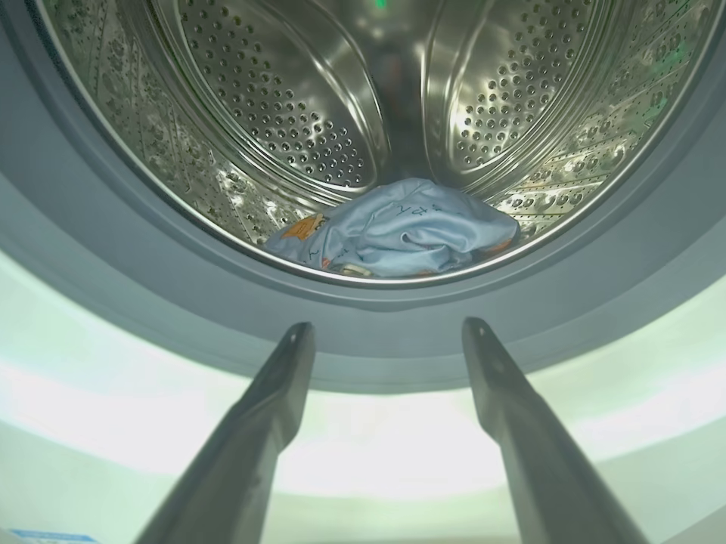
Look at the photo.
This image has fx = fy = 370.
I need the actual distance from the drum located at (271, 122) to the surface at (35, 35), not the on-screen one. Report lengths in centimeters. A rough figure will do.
32cm
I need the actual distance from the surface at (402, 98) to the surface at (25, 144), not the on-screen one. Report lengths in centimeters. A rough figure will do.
36cm
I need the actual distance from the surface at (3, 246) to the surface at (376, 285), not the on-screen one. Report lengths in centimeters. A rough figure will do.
17cm
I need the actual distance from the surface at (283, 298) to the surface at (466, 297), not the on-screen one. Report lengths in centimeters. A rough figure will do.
10cm
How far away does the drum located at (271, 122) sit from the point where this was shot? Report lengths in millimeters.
447mm
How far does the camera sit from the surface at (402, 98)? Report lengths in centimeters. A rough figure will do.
42cm
